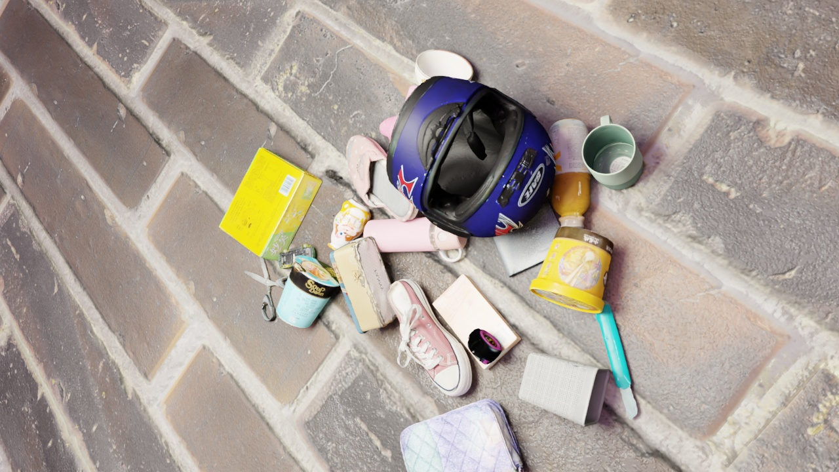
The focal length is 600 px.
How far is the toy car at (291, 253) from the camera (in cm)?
129.5
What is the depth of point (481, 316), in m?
1.069
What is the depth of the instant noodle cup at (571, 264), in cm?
97.5
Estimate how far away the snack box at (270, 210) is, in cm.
133.9
